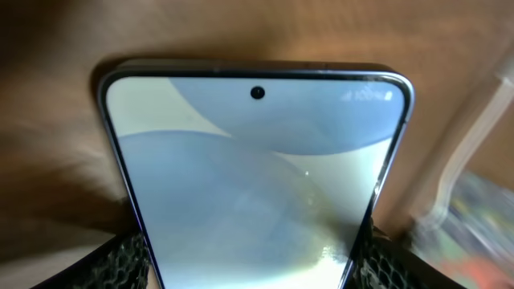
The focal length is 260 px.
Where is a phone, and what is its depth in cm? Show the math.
Pixel: (254, 143)
Edges: (122, 173), (385, 175)
Size in the image = sqrt((385 - 122)**2 + (175 - 173)**2) = 263 px
Physical size ~ 7.3 cm
Depth = focal length * physical size / size in the image = 260 * 7.3 / 263 = 7.2 cm
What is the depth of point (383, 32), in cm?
12.8
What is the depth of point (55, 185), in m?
0.071
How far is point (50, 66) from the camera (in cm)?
5.7
